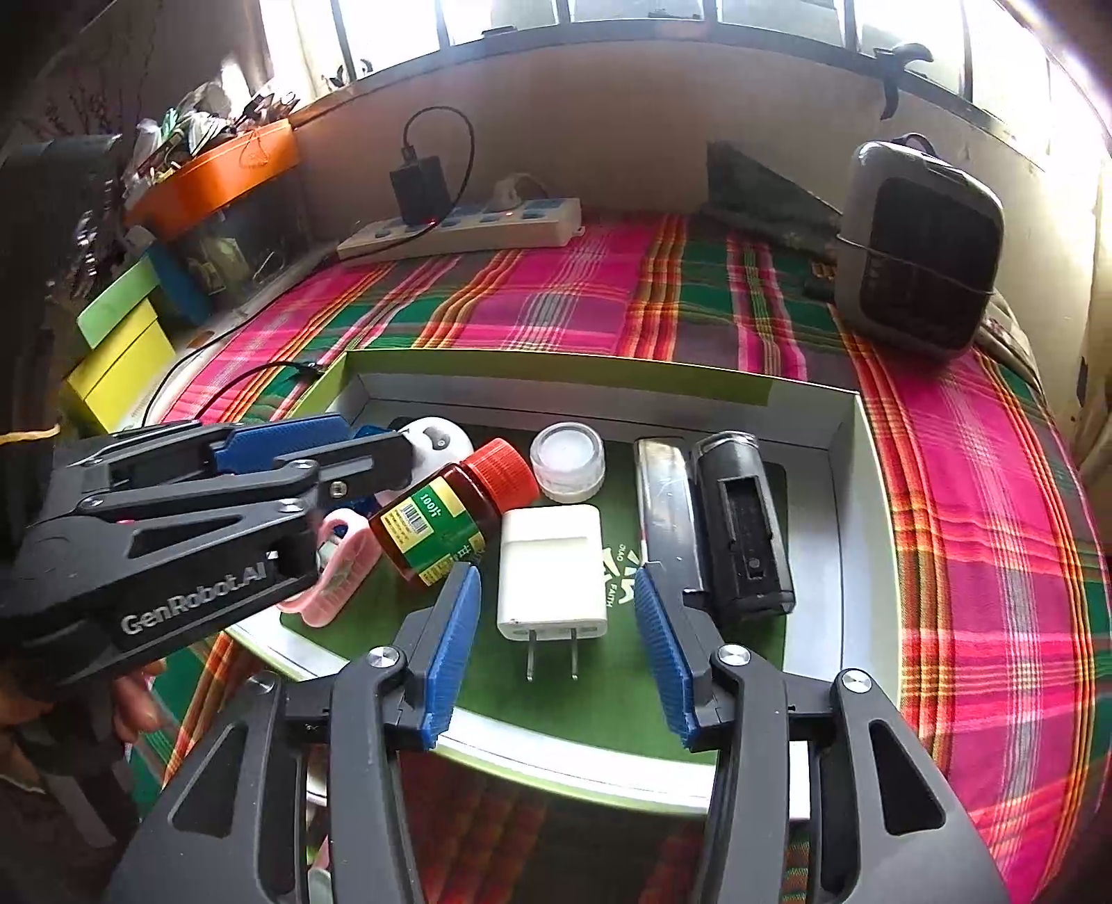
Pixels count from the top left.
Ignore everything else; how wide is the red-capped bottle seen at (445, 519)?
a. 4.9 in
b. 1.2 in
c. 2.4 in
b.
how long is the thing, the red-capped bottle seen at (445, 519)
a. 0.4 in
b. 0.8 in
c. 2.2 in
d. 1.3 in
c.
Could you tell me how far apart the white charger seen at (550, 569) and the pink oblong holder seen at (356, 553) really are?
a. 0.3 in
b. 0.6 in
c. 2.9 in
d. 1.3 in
c.
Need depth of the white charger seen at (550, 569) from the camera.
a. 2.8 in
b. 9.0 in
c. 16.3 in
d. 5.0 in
d.
